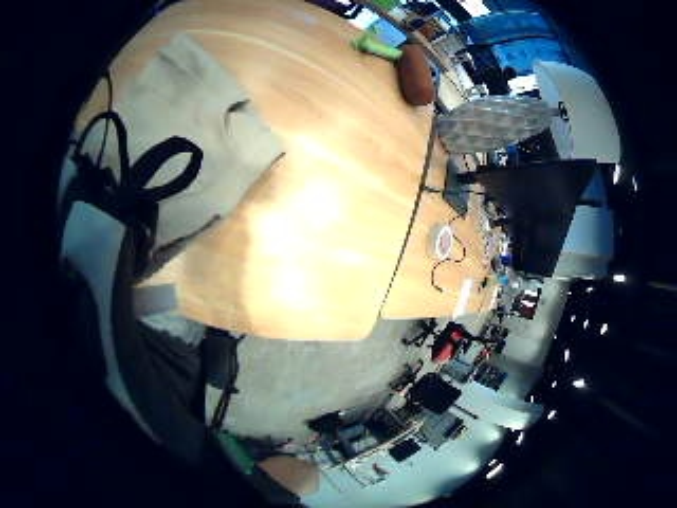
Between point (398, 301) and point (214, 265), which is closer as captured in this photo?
point (214, 265)

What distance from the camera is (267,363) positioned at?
3.406ft

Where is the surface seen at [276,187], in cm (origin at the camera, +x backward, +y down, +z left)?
(-23.4, -6.7, 10.0)

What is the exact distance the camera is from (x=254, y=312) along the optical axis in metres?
0.229

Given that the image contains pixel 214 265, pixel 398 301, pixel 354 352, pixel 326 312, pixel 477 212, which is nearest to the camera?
pixel 214 265

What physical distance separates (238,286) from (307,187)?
0.191 meters

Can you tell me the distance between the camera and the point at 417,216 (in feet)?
1.506

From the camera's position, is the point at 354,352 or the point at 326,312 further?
the point at 354,352

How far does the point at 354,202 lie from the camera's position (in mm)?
297

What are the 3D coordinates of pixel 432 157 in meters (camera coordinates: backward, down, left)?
(-0.468, -0.244, -0.301)

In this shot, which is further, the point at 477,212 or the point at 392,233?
the point at 477,212

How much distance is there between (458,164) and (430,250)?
0.395m

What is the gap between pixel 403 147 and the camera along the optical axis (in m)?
0.344

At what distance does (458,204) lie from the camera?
55.2cm

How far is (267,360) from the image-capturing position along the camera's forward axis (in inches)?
41.00

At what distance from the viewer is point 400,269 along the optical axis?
0.443 m

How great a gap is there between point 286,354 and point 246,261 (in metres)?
1.378

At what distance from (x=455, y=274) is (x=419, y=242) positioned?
1.166 ft

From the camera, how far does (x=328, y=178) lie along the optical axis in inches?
10.67

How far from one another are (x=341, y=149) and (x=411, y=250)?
342 millimetres

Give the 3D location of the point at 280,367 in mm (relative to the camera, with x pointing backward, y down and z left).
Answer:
(-1086, 1174, 528)

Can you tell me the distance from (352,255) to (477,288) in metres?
1.081

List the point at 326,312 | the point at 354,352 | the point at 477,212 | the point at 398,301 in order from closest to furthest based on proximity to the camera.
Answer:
the point at 326,312
the point at 398,301
the point at 477,212
the point at 354,352
